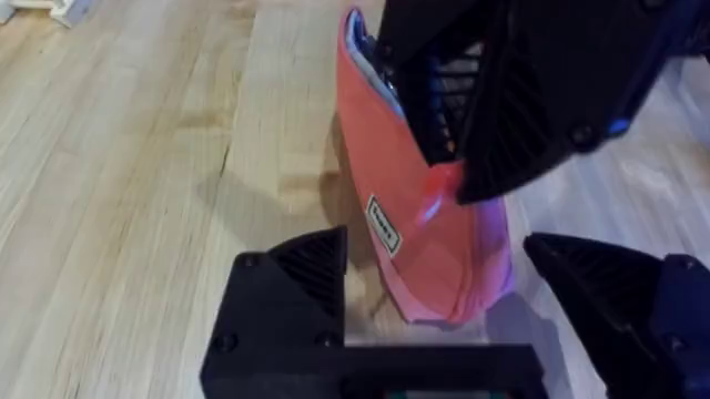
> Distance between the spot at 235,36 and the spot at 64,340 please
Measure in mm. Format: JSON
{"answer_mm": 287}
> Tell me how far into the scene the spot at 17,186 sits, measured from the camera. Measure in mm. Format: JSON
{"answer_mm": 300}
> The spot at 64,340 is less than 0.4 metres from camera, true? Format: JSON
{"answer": true}
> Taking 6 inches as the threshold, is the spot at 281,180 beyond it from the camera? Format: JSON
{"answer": true}
